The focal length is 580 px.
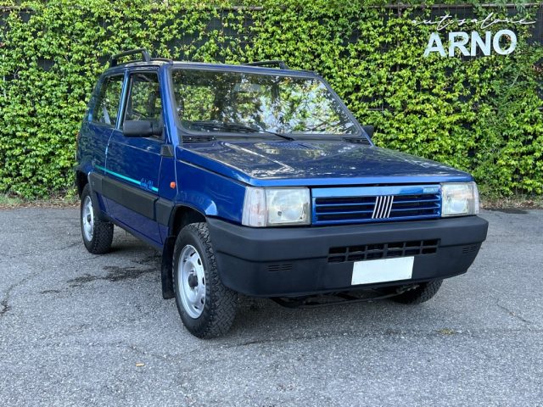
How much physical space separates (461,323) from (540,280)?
1.56 meters

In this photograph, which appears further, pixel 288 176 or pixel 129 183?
pixel 129 183

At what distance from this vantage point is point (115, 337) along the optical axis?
3621 millimetres

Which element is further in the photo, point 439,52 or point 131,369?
point 439,52

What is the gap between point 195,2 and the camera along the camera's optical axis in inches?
336

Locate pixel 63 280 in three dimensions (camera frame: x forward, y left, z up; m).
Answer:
(4.89, 1.75, -0.65)

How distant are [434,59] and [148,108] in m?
5.49

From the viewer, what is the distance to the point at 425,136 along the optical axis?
8.55 metres

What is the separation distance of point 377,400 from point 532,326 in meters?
1.64

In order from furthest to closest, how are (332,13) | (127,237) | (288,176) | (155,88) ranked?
1. (332,13)
2. (127,237)
3. (155,88)
4. (288,176)

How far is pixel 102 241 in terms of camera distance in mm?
5652

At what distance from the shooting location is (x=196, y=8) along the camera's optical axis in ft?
27.9

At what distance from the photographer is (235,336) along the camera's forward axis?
3.64 metres

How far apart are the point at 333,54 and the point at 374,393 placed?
642cm

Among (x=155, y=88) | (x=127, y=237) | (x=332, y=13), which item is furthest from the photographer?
(x=332, y=13)

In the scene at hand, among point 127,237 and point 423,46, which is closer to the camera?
point 127,237

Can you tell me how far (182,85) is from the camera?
420 cm

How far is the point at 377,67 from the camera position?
28.2 feet

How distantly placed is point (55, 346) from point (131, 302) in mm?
899

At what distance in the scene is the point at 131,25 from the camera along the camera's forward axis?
8.45 meters

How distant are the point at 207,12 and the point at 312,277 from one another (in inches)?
251

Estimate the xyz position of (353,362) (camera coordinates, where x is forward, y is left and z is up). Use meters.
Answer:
(3.29, -0.46, -0.90)

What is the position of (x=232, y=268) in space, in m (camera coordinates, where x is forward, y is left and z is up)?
(3.13, 0.21, -0.35)
